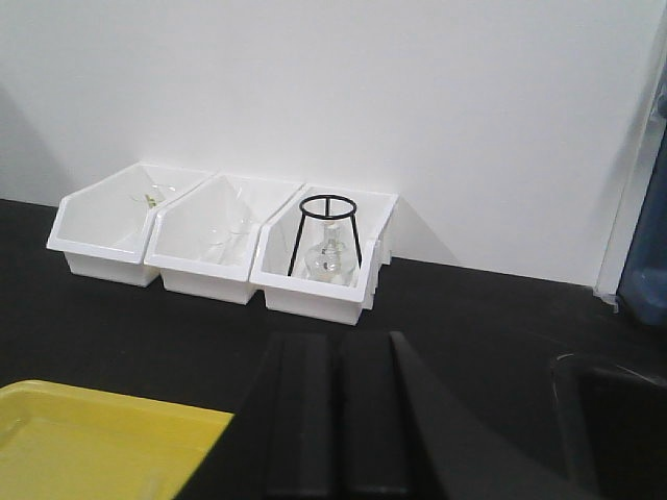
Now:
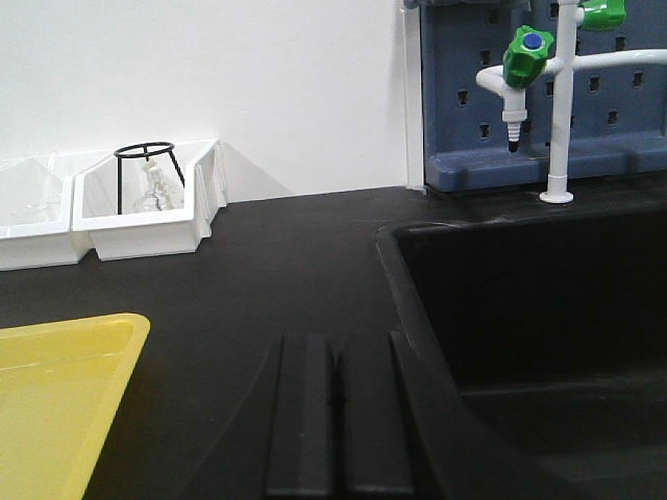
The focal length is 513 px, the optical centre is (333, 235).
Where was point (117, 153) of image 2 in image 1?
[302, 205]
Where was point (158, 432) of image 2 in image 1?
out of view
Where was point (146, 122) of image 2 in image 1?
[332, 165]
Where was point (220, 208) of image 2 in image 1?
[383, 266]
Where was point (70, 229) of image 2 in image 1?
[247, 280]
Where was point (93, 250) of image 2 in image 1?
[260, 292]
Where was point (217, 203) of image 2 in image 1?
[381, 261]
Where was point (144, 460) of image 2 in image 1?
out of view
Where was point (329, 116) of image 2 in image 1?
[525, 197]
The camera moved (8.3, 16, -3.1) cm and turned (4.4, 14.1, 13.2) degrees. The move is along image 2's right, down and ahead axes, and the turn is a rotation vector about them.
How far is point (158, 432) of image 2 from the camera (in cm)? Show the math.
Match in image 1: out of view, so can't triangulate
Depth by eye ≈ 37.7 cm
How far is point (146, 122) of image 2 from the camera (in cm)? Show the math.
Match in image 1: (332, 165)
Lens distortion: small
Without the rotation = (332, 165) rotated by (-4.4, -14.1, -13.2) degrees = (193, 220)
Disparity in y = 220 − 122 = 98 px
Pixels from centre = 220 − 235 = -15 px
Depth = (focal length × move down − pixels from centre × move ahead) ÷ disparity = (513 × 16 − (-15) × (-3.1)) ÷ 98 = (8208 − 46.5) ÷ 98 = 8161.5 ÷ 98 = 83.3 cm
